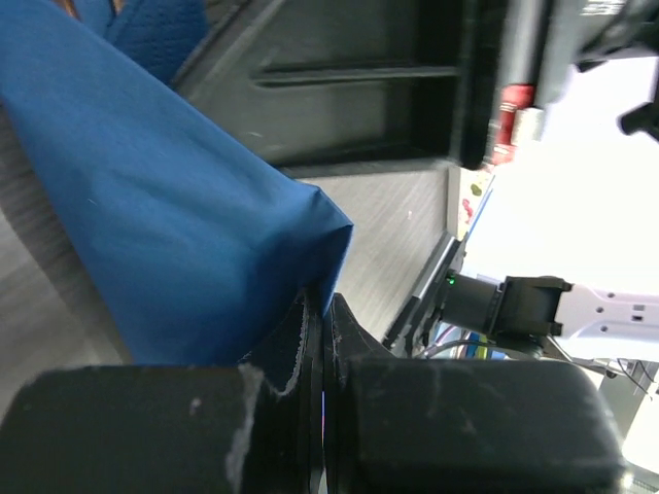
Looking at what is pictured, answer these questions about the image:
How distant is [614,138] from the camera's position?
578mm

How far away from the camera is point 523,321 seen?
41.3cm

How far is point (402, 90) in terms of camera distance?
0.106 metres

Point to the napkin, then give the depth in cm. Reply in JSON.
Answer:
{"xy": [154, 205], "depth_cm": 8.9}

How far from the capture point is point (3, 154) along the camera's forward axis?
7.8cm

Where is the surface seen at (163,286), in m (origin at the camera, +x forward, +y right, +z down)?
(0.100, -0.041, 0.009)

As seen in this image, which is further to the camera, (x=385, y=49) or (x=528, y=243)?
(x=528, y=243)

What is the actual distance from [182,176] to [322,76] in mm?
39

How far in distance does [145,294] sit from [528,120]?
0.341ft

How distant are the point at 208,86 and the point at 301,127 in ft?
0.077

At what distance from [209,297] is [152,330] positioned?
1.8cm

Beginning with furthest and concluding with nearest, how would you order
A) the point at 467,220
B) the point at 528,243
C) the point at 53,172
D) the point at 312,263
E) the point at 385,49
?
the point at 528,243 > the point at 467,220 > the point at 312,263 > the point at 385,49 > the point at 53,172

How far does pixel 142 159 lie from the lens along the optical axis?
0.084 metres

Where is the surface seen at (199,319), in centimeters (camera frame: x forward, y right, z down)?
(11.0, -3.6, 1.9)

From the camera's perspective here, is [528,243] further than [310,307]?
Yes

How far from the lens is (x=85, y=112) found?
76 millimetres

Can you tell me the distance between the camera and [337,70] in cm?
9.3

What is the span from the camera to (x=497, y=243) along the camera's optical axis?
0.780 m
